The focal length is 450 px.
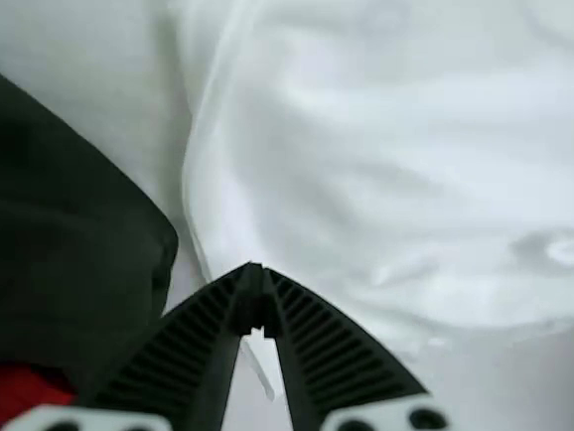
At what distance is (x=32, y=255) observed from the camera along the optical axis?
5.25 inches

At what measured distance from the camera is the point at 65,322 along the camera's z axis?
0.491 ft

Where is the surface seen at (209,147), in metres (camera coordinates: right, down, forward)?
(-0.026, -0.023, 0.149)

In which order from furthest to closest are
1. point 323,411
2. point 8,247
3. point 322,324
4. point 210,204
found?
point 210,204, point 8,247, point 322,324, point 323,411

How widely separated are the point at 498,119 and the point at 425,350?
0.106m

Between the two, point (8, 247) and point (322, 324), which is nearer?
point (322, 324)

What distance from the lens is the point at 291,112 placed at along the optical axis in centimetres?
14.2

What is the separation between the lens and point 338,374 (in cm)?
8.8

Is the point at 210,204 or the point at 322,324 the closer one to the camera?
the point at 322,324

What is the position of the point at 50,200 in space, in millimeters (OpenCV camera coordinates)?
(-67, -4, 128)

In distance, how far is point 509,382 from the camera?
0.212 m

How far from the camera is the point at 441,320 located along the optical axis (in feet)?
0.627

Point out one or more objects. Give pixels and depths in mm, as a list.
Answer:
- red shirt (7, 394): 159 mm
- dark shirt (48, 245): 133 mm

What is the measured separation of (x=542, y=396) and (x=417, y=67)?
0.577 feet

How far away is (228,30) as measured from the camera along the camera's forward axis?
0.130m

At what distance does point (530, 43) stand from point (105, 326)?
0.162m

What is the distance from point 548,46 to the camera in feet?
0.441
